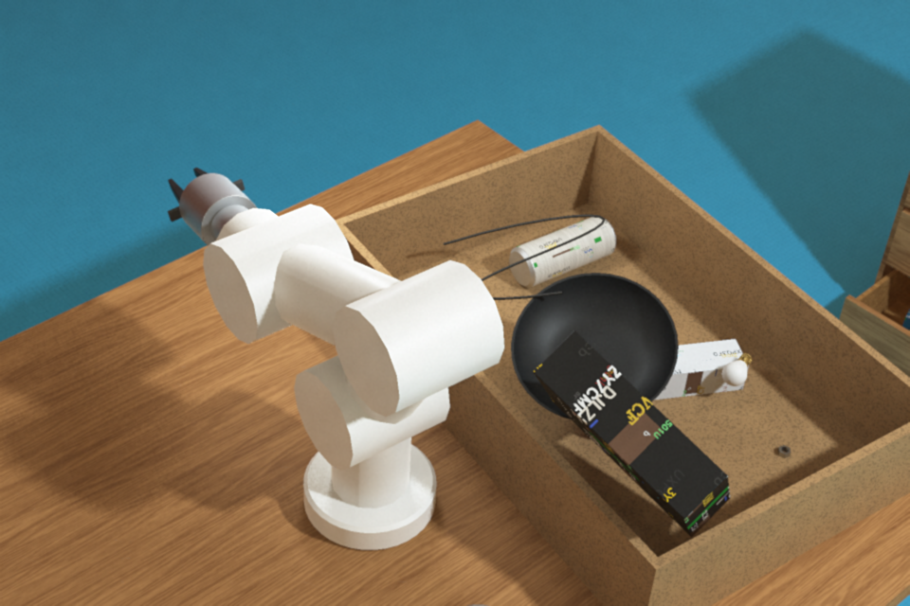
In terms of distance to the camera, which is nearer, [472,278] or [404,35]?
[472,278]

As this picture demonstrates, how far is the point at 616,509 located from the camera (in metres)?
1.597

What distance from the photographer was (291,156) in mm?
3061

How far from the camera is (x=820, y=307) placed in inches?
66.25

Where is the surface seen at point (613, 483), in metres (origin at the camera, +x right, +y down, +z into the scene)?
(0.173, 0.196, 1.626)

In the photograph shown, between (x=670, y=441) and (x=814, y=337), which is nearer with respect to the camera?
(x=670, y=441)

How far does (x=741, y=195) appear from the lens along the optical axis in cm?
303.9

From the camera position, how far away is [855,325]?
8.621 ft

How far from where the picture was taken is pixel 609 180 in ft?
6.356

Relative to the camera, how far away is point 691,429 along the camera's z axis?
169.3cm

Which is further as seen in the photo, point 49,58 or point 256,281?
point 49,58

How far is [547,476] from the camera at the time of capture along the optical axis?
4.962 ft

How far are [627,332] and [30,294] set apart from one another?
1.417 meters

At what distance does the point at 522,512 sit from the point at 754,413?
31.5cm

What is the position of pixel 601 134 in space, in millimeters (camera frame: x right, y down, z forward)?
(188, -216, 1916)

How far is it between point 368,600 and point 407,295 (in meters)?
0.355

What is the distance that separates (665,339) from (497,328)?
356 mm
